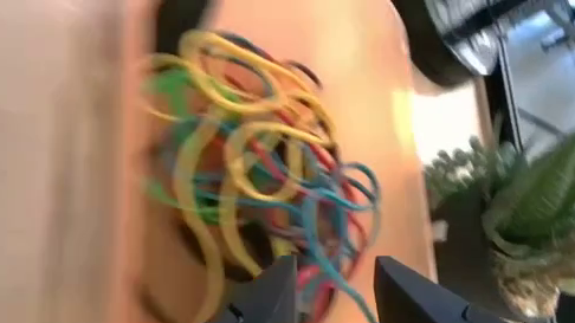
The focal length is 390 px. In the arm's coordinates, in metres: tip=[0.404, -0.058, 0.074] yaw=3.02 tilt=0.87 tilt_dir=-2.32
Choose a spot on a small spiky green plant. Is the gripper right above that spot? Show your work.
Small spiky green plant: pixel (540, 228)
Where the gripper would land: (223, 297)
Gap right in the image ≈ 0.145 m
Gap up in the image ≈ 0.038 m
Image right, in the arm's axes = (cos(yaw), sin(yaw)) = (cos(3.02), sin(3.02)) = (-0.993, 0.121)
Image up, in the arm's axes = (-sin(yaw), cos(yaw)) = (-0.121, -0.993)
Move = gap right × image right + gap up × image up = 0.145 × (-0.993, 0.121) + 0.038 × (-0.121, -0.993) = (-0.149, -0.020) m
Target = tip + move = (0.404, -0.058) + (-0.149, -0.020) = (0.255, -0.078) m
Length of the move = √((-0.149)² + (-0.020)²) = 0.150 m
Lined up (within 0.02 m)? 0.150 ≥ 0.02, so no
